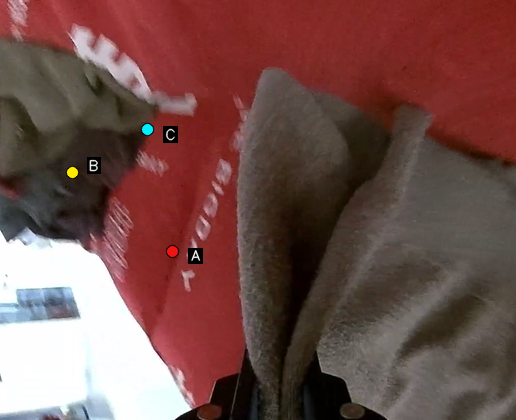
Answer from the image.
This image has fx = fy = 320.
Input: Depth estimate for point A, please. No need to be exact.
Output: 53 cm
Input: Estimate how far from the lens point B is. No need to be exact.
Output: 69 cm
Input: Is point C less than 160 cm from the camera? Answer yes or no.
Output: yes
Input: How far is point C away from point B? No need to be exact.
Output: 22 cm
